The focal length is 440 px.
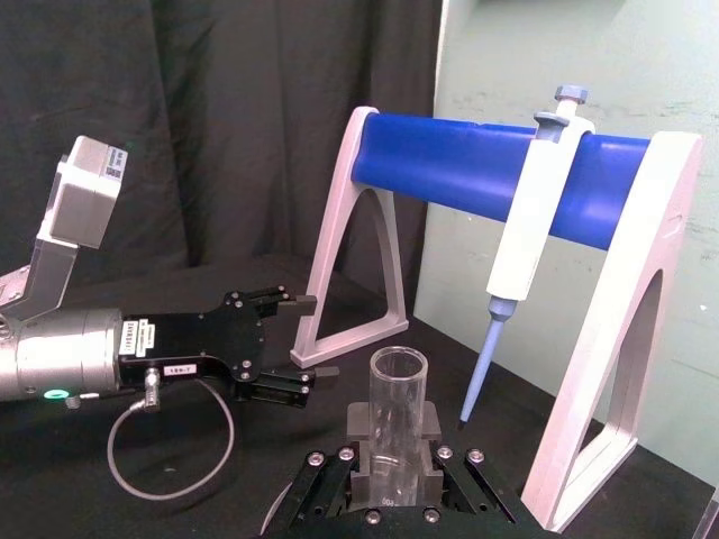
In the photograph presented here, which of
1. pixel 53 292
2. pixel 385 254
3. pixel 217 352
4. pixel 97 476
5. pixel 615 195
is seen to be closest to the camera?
pixel 53 292

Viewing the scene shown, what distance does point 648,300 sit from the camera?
1.008 feet

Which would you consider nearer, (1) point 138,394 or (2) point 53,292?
(2) point 53,292

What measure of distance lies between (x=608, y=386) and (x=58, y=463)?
2.543ft

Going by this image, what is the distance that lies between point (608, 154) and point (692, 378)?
541mm

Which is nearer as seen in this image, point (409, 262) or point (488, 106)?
point (488, 106)

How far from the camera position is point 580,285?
2.410 feet

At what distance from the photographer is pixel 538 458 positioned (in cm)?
29.5

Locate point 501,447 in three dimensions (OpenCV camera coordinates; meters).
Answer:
(0.133, 0.166, 0.410)

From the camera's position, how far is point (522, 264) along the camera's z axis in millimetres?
285

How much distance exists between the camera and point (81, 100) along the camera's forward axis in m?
0.581

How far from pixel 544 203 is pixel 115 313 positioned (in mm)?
298

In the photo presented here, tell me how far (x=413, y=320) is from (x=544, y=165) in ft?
1.249

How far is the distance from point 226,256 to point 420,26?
549mm

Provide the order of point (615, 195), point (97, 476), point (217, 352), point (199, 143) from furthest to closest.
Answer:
point (199, 143)
point (97, 476)
point (217, 352)
point (615, 195)

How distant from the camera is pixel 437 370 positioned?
1.700ft

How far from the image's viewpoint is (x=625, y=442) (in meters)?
0.389

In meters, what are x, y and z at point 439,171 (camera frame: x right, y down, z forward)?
(0.069, -0.084, 0.374)

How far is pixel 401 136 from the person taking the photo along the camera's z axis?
0.404 m

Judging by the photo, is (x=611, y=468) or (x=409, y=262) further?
(x=409, y=262)

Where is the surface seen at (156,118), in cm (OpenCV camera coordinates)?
(-29.5, -22.3, 64.4)

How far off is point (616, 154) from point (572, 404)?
0.519 feet

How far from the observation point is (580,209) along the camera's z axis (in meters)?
0.285
